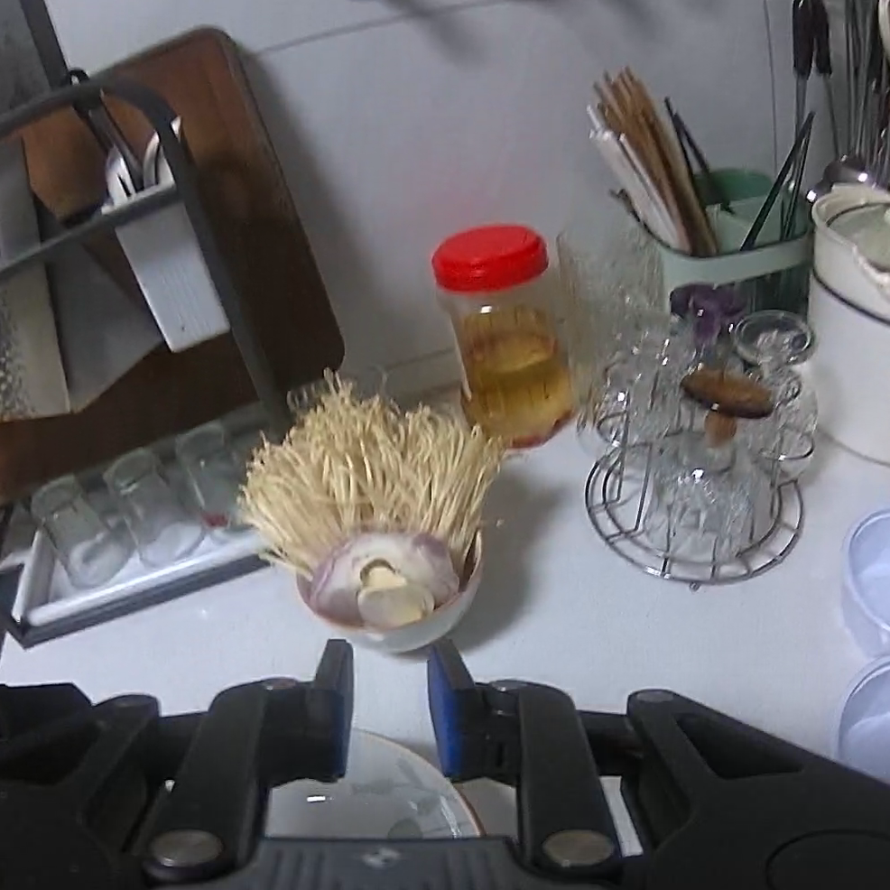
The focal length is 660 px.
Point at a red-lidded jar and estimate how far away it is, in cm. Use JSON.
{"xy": [491, 273], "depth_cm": 47.1}
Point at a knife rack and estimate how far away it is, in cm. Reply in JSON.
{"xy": [110, 85], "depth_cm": 32.2}
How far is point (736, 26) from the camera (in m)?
0.435
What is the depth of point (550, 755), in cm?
7.4
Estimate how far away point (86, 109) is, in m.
0.335
